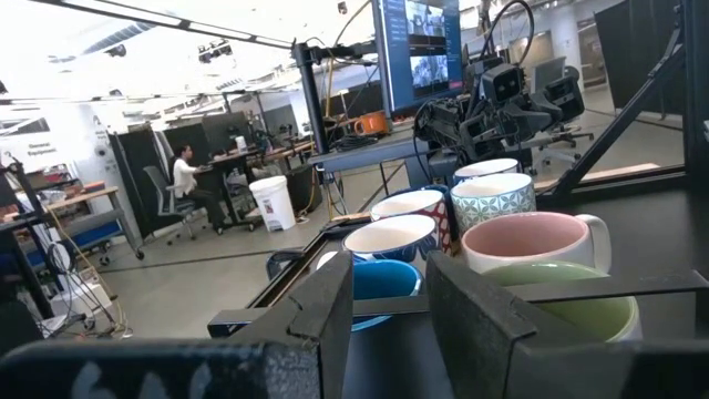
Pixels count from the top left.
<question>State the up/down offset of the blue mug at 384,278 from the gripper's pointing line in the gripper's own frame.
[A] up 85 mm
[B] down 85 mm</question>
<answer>B</answer>
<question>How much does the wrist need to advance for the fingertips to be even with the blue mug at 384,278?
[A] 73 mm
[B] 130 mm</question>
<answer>B</answer>
